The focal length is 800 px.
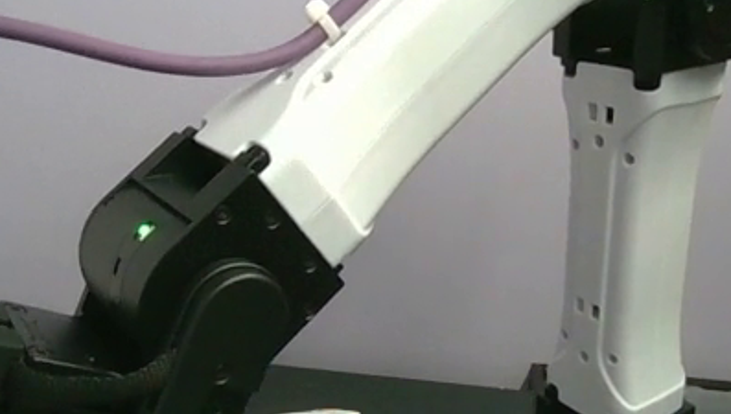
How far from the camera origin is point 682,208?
0.39 m

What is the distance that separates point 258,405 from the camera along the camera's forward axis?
2.375ft

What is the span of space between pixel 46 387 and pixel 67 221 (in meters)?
0.66

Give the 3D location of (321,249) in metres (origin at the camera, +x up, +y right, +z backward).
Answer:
(-0.014, -0.014, -0.267)

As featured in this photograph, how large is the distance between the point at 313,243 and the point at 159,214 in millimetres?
50

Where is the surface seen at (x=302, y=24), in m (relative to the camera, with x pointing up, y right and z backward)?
(0.166, -0.057, -0.751)

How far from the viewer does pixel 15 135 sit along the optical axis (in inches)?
32.64

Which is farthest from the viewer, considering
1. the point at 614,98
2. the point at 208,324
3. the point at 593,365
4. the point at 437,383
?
the point at 437,383

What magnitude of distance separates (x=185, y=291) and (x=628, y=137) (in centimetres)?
22.1

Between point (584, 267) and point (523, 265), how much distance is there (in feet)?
1.24

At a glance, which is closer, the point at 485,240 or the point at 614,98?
the point at 614,98

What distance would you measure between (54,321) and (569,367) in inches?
10.89

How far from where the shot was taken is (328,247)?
26.9 cm

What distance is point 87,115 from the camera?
2.656 feet

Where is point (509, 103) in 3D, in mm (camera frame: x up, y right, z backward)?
(93, 132, -737)

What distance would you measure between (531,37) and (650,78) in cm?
7.3

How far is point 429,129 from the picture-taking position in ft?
0.95

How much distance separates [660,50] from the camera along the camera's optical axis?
0.34 meters

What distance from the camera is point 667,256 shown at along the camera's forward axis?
39.2cm

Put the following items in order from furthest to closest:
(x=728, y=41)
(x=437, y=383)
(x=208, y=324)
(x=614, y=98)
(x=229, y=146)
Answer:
(x=437, y=383) → (x=614, y=98) → (x=728, y=41) → (x=229, y=146) → (x=208, y=324)

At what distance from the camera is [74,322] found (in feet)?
0.90

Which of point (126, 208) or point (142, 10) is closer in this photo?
point (126, 208)

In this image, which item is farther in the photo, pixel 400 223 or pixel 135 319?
pixel 400 223
